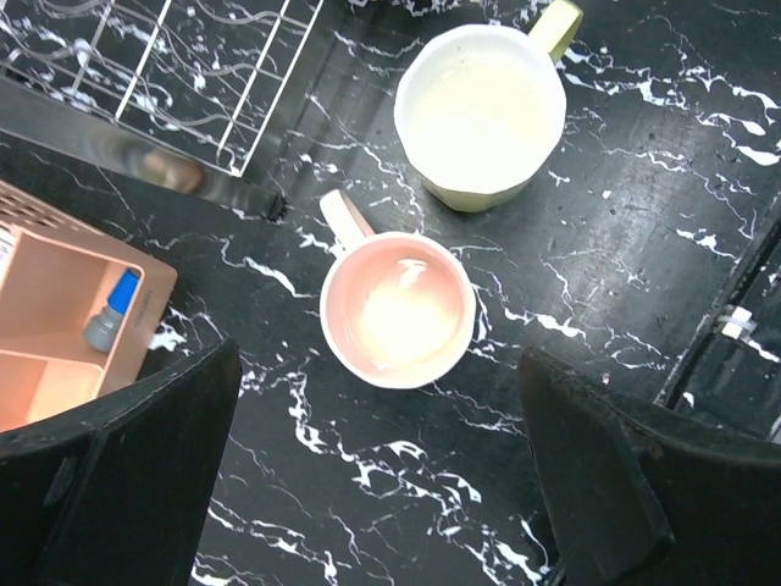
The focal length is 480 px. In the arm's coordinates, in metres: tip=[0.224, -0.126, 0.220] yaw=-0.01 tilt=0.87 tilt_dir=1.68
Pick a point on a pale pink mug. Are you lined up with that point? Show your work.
Pale pink mug: at (397, 298)
Going straight down, the gripper lands at: (419, 319)
Error right in the image ≈ -0.016 m
Error up in the image ≈ 0.016 m
Image right, in the arm's axes = (cos(yaw), sin(yaw)) = (cos(-0.01), sin(-0.01)) = (1.000, -0.010)
Image up, in the arm's axes = (-sin(yaw), cos(yaw)) = (0.010, 1.000)
Move = error right × image right + error up × image up = -0.016 × (1.000, -0.010) + 0.016 × (0.010, 1.000) = (-0.016, 0.016) m
Goal = tip + move = (0.224, -0.126) + (-0.016, 0.016) = (0.208, -0.110) m
Distance to move = √((-0.016)² + 0.016²) = 0.023 m
Lined up (within 0.02 m)? 0.023 ≥ 0.02, so no
